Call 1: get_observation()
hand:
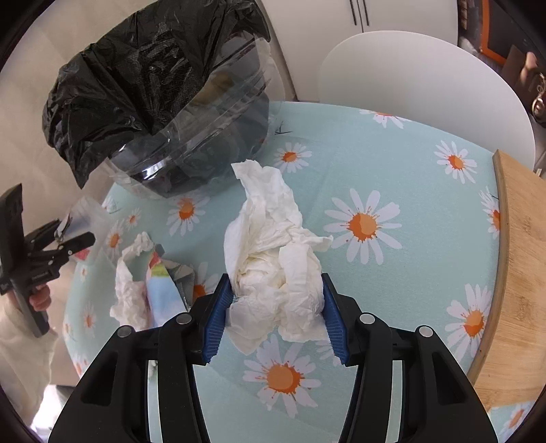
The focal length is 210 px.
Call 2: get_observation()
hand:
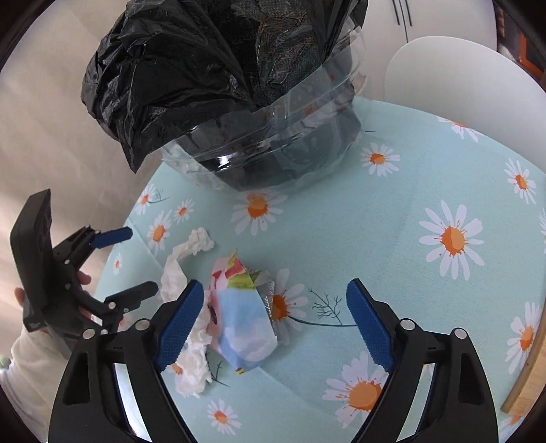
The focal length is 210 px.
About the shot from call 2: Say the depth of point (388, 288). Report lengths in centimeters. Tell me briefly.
Somewhere near 13.1 cm.
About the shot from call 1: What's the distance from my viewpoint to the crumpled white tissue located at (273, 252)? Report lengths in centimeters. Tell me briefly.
Estimated at 10.7 cm.
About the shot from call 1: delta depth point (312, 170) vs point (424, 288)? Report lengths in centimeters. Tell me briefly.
Looks like 7.2 cm.
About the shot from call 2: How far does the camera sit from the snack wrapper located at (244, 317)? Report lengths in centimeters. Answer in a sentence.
I'd estimate 12.8 cm.
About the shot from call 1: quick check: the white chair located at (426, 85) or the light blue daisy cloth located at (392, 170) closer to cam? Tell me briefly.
the light blue daisy cloth
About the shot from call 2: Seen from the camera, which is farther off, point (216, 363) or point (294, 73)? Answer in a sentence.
Point (216, 363) is farther.
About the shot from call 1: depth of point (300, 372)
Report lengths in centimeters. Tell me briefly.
Roughly 12.8 cm from the viewpoint.
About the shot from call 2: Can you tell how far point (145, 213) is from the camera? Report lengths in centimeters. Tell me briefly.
Roughly 30.8 cm from the viewpoint.
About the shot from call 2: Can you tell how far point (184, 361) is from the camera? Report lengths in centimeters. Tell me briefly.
Estimated at 15.6 cm.
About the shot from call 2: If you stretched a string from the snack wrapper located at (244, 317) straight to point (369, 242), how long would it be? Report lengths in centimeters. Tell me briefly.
Looks like 10.8 cm.
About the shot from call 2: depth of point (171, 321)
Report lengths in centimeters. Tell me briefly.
7.4 cm.
